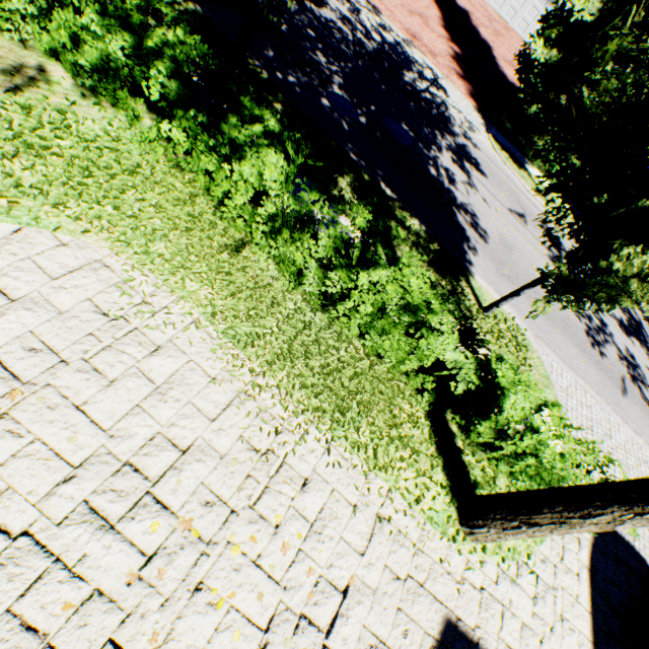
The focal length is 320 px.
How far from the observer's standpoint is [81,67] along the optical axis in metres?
5.53

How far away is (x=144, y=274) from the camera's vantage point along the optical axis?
4402mm

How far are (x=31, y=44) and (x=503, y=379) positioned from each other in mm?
9370

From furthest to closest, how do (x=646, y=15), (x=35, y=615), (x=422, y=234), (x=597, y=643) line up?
(x=646, y=15), (x=422, y=234), (x=597, y=643), (x=35, y=615)

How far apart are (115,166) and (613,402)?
41.9 feet

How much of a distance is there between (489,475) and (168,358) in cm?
557

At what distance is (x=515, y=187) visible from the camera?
1369 cm

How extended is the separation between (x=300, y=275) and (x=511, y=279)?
7.29 metres

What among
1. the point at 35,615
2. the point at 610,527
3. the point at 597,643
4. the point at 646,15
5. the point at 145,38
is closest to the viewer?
the point at 35,615

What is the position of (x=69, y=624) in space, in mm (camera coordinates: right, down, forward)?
(-2146, 2521, 2730)

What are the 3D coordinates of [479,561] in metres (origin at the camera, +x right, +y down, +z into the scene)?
(2.30, 3.52, 4.82)

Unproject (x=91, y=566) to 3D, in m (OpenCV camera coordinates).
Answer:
(-2.11, 2.19, 2.94)

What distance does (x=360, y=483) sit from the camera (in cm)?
451

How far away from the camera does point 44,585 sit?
2.76m

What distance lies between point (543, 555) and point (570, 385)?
4528 mm

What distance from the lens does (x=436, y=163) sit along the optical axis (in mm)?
10836

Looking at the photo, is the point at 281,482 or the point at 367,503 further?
the point at 367,503

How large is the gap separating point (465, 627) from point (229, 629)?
3181 mm

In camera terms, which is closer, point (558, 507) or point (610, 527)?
point (610, 527)

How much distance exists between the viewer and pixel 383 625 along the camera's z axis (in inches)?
151

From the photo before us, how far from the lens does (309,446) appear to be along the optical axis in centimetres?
440

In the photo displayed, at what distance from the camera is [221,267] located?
4988 mm

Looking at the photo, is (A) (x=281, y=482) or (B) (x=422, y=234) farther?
(B) (x=422, y=234)
